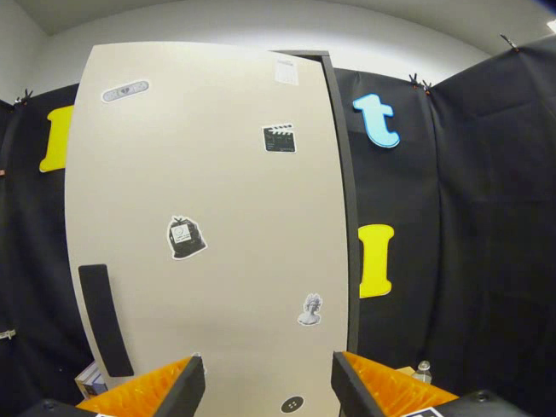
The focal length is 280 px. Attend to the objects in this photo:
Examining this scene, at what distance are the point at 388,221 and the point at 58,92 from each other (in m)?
1.39

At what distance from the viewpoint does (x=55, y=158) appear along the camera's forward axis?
72.4cm

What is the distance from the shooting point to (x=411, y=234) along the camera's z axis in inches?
38.41

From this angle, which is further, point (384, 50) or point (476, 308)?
point (384, 50)

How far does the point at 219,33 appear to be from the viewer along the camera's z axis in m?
0.96

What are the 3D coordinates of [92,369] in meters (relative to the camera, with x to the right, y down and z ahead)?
(-0.431, 0.413, 0.434)

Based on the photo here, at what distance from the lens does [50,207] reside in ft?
2.35

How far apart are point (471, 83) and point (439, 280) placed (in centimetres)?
92.3

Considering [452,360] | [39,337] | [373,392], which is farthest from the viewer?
[452,360]

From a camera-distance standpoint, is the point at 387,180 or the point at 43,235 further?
the point at 387,180

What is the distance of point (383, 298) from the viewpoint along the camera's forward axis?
94.6 cm

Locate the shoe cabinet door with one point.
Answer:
[216,263]

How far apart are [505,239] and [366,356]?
0.73 metres

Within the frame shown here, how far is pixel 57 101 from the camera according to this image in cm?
73.3

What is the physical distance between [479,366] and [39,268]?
163.7 centimetres

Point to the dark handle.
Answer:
[104, 319]

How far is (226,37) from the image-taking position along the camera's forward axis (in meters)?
0.96

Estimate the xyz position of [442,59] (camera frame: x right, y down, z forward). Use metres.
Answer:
(0.905, -0.984, 1.129)

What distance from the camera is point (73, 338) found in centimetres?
68.9
